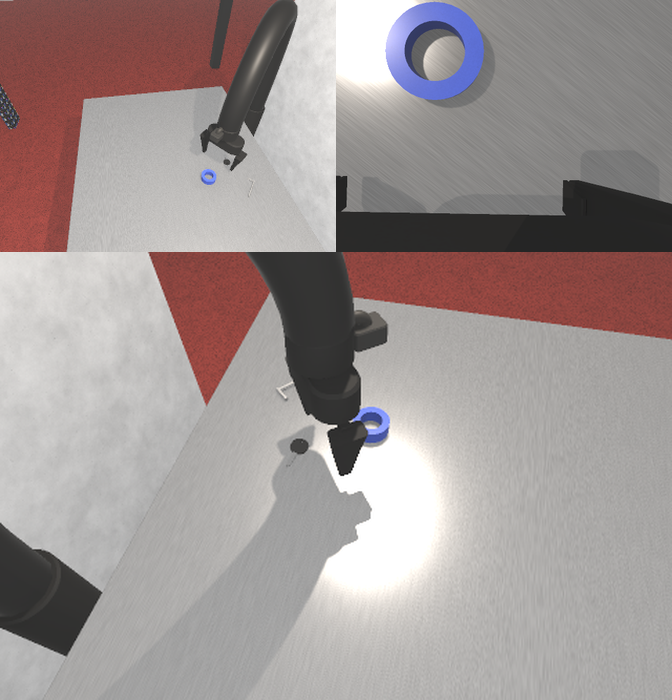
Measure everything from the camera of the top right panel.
<question>Does the roll of tape near [421, 25] sit on the left-hand side of the gripper in this picture? True or false?</question>
<answer>true</answer>
<question>How far forward until the jaws are level with the roll of tape near [421, 25]?</question>
<answer>0.7 centimetres</answer>
<question>Up or down relative to the camera picture to get the arm pointing at the roll of tape near [421, 25]?</question>
<answer>up</answer>
